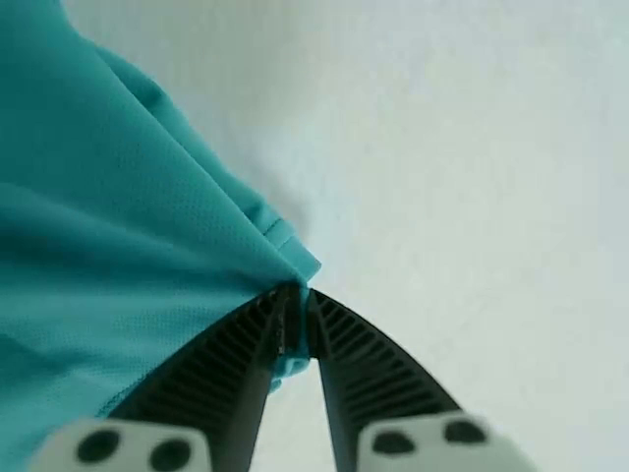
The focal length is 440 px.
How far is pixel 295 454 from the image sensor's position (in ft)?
0.734

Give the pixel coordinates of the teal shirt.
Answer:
(118, 196)

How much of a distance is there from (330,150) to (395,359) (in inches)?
4.40

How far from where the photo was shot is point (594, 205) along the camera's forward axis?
22.5cm

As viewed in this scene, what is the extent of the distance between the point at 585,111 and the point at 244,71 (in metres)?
0.160

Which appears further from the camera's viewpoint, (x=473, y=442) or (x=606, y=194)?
(x=606, y=194)

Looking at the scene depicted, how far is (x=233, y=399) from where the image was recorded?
0.088m

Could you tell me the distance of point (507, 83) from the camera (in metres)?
0.199

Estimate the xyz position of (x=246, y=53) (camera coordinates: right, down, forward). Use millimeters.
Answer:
(-30, -71, 174)

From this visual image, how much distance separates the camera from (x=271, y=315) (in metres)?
0.119

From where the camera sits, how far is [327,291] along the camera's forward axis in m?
0.205

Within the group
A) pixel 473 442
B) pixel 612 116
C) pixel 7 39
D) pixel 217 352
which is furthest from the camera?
pixel 612 116

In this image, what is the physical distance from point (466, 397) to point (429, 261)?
8.2cm

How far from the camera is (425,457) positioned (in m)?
0.070

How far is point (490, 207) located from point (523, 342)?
7.9 centimetres

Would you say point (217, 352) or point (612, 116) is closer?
point (217, 352)

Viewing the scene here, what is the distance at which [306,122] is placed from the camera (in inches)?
7.27

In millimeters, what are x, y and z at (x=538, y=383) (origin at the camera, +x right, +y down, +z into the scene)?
(118, 81, 246)
